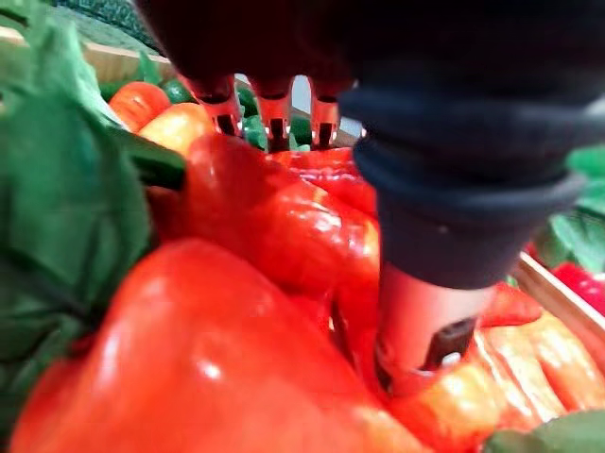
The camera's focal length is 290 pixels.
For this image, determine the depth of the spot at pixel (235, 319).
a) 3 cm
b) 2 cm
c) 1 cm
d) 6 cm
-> d
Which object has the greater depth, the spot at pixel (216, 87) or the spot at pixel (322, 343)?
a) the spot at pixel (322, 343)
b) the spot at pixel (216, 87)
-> b
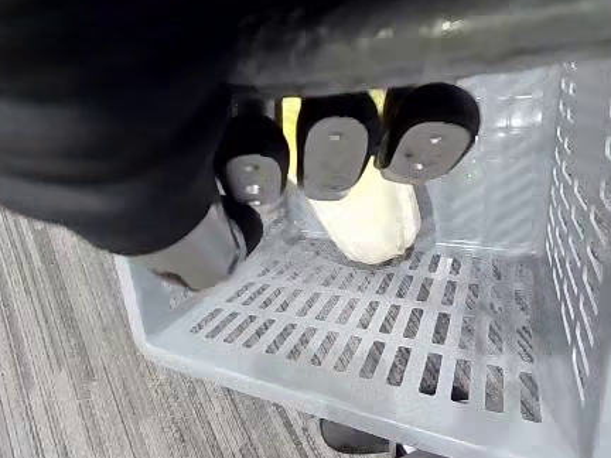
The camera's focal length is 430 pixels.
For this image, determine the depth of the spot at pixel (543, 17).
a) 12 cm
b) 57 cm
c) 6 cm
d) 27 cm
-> c
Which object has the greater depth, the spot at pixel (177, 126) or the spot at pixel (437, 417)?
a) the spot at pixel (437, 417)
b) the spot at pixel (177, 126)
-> a
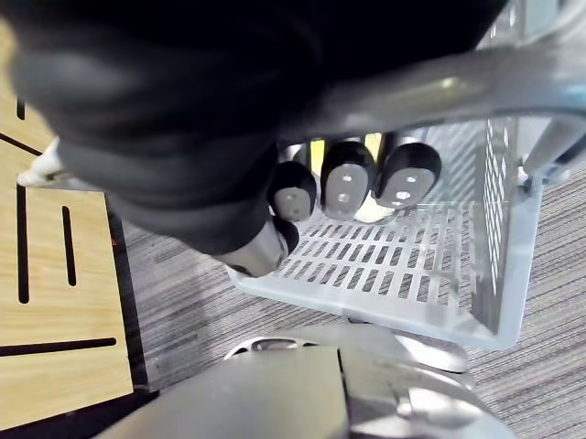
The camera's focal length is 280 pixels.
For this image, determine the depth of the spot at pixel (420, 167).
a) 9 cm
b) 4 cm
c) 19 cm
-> a
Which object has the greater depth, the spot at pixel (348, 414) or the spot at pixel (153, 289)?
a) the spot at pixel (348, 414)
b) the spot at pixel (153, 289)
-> b
